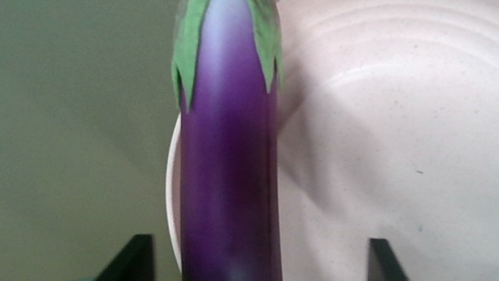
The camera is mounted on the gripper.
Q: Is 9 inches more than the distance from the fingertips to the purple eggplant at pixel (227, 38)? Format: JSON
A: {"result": true}
